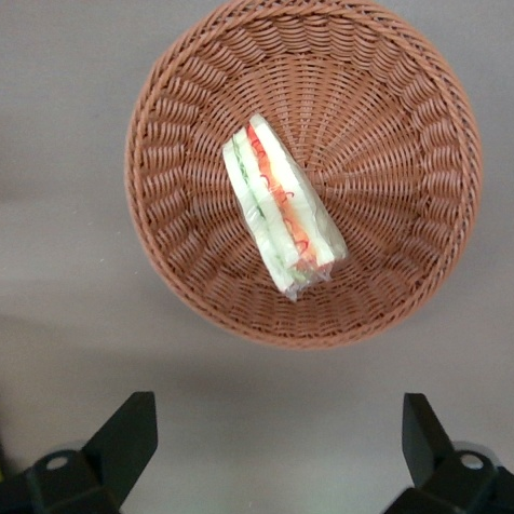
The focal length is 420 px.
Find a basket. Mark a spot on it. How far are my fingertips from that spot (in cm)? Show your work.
Where the fingertips would meet: pixel (282, 399), depth ≈ 16.3 cm
Basket: pixel (420, 249), depth ≈ 38.0 cm
Ahead = object depth - fingertip depth = 38.0 - 16.3 = 21.7 cm
Right of the fingertips ≈ 10.9 cm
Down from the fingertips ≈ -6.6 cm
Distance = √(ahead² + right² + down²) = √(21.7² + 10.9² + (-6.6)²) = 25.2 cm
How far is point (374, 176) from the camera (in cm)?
37.7
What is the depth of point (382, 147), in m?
0.369
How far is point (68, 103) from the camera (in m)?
0.376
